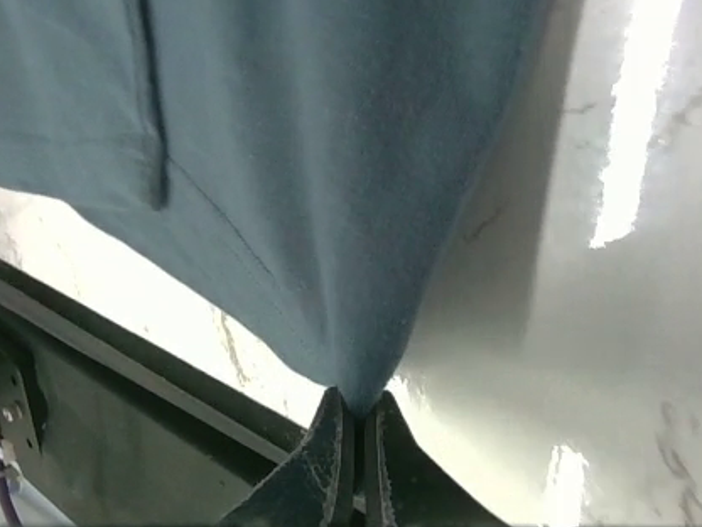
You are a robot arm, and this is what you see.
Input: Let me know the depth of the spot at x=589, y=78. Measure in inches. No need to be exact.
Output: Around 5in.
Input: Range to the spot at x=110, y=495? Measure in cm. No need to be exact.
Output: Maybe 32cm.
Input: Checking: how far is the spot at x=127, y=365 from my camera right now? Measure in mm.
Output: The camera is 277mm from the spot at x=127, y=365.
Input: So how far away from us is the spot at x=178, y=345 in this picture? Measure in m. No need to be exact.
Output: 0.24m from the camera.
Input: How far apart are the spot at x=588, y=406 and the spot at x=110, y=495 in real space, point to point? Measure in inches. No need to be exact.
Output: I'd say 10in.
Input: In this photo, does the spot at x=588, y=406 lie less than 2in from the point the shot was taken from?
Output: no
